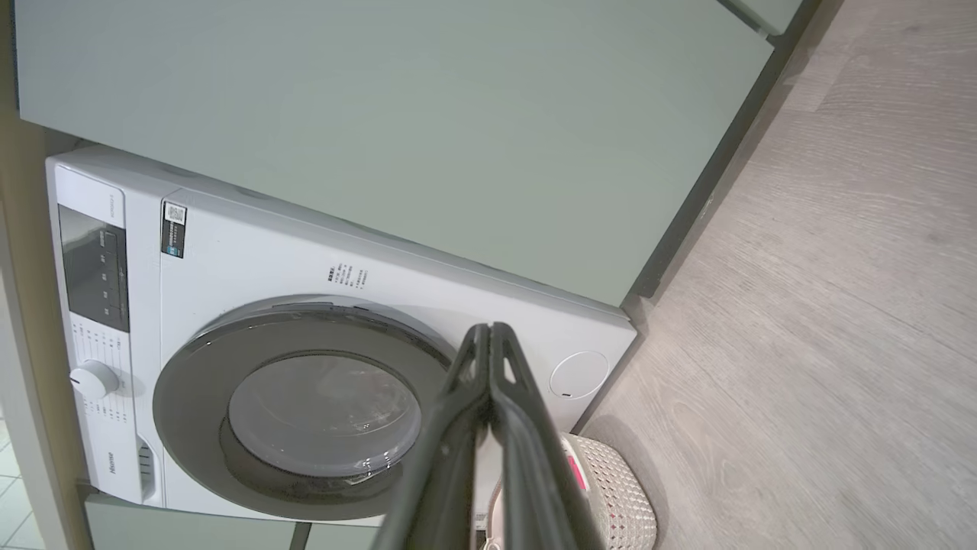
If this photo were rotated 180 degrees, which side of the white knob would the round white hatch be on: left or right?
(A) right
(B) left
B
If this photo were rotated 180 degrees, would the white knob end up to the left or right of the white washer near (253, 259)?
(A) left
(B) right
B
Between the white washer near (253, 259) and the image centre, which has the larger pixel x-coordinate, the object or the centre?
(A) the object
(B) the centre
B
